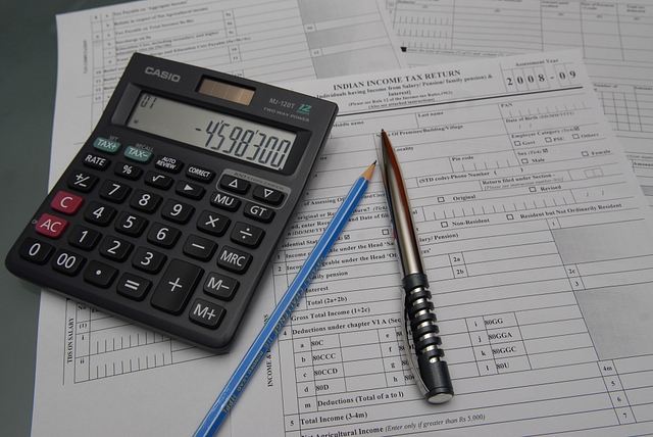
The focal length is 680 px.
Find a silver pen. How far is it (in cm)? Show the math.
Pixel: (415, 289)
Edge pixels: (385, 132), (436, 401)
Size in the image = √((436 - 385)² + (401 - 132)²) = 274 px
Physical size ≈ 14.0 cm
Distance = focal length × physical size / size in the image = 680 × 14.0 / 274 = 34.7 cm
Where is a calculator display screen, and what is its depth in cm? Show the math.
Pixel: (212, 131)
Edge pixels: (133, 110), (290, 151)
Size in the image = √((290 - 133)² + (151 - 110)²) = 162 px
Physical size ≈ 9.6 cm
Distance = focal length × physical size / size in the image = 680 × 9.6 / 162 = 40.3 cm
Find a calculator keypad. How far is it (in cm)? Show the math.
Pixel: (153, 231)
Edge pixels: (39, 219), (261, 243)
Size in the image = √((261 - 39)² + (243 - 219)²) = 223 px
Physical size ≈ 12.1 cm
Distance = focal length × physical size / size in the image = 680 × 12.1 / 223 = 36.9 cm
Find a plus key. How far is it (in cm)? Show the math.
Pixel: (176, 287)
Edge pixels: (161, 309), (191, 264)
Size in the image = √((191 - 161)² + (309 - 264)²) = 54 px
Physical size ≈ 2.8 cm
Distance = focal length × physical size / size in the image = 680 × 2.8 / 54 = 35.3 cm
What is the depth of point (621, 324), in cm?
35.5
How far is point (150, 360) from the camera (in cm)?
35.5
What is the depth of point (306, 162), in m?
0.382
